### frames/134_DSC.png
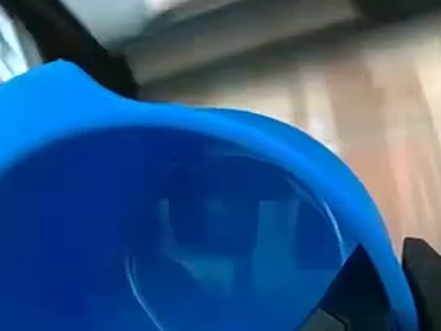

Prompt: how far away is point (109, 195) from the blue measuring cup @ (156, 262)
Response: ~22 mm

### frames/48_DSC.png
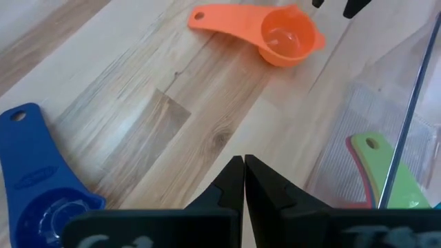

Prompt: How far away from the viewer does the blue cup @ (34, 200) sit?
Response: ~153 mm

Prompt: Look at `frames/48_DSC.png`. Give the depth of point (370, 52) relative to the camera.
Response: ~282 mm

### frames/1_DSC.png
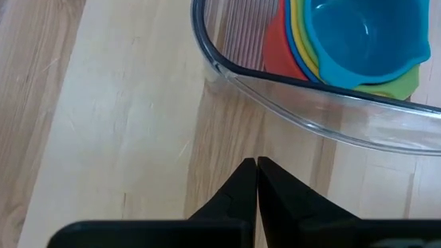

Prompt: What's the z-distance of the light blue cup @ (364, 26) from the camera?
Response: ~149 mm

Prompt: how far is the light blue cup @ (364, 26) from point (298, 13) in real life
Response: ~53 mm

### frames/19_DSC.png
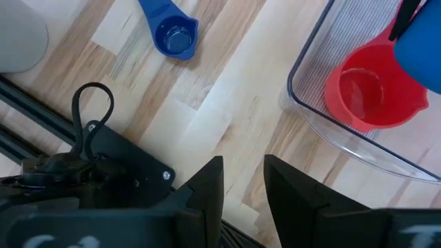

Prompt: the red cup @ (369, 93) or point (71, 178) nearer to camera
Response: point (71, 178)

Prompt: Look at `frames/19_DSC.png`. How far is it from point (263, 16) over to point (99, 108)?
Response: ~245 mm

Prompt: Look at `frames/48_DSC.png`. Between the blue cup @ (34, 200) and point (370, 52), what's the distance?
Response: ~373 mm

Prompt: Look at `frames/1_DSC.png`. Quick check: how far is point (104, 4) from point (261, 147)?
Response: ~144 mm

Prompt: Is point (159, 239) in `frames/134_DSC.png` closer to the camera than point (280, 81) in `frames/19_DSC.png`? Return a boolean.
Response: true

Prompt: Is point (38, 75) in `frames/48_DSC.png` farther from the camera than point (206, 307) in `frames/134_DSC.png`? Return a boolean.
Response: true

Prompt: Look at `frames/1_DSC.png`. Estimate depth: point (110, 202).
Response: ~168 mm

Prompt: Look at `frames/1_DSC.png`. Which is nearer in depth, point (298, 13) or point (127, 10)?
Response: point (298, 13)

